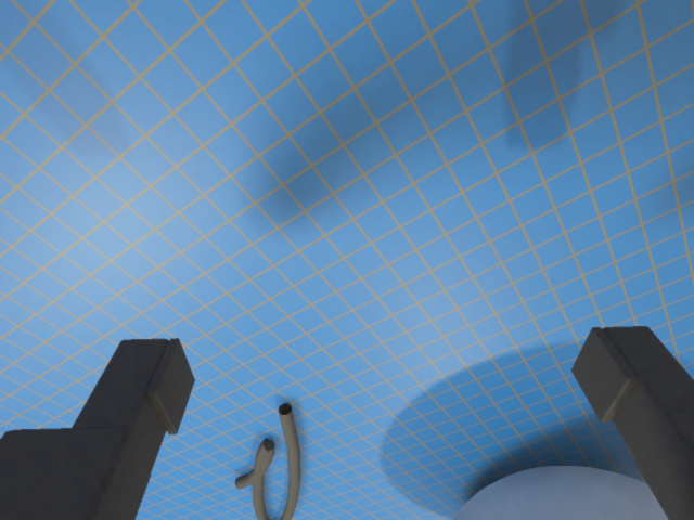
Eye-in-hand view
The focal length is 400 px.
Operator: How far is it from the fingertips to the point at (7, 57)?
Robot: That's about 12.1 centimeters.
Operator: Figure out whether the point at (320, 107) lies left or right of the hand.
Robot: Left.
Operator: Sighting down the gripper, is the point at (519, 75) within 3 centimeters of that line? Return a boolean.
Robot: false
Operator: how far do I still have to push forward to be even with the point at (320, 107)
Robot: Still 4.3 centimeters.
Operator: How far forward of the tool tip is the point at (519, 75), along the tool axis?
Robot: 4.3 centimeters in the pointing direction.
